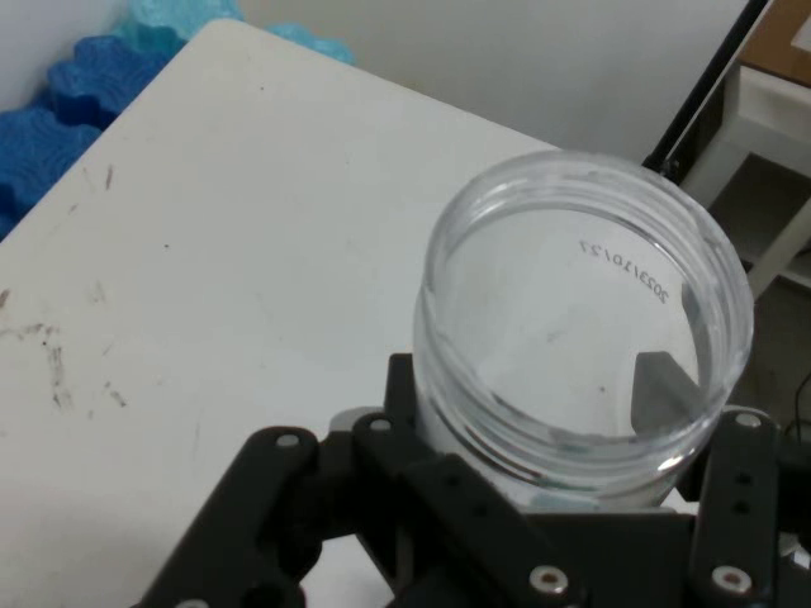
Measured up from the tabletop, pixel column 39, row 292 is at 0 millimeters.
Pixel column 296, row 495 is 387 millimeters above the tabletop.
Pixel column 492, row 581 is 423 millimeters above the tabletop.
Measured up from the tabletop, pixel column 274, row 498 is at 397 millimeters.
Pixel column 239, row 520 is 400 millimeters above the tabletop.
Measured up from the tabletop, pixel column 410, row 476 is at 408 millimeters.
